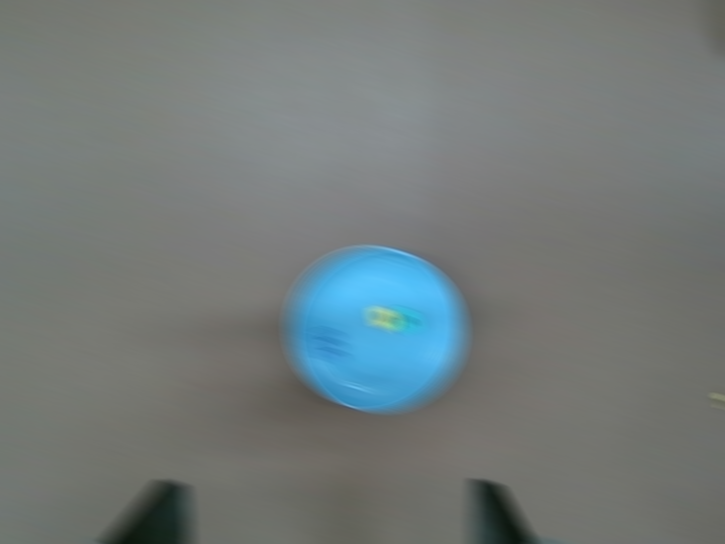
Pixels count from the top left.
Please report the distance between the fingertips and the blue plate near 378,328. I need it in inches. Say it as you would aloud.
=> seventeen inches
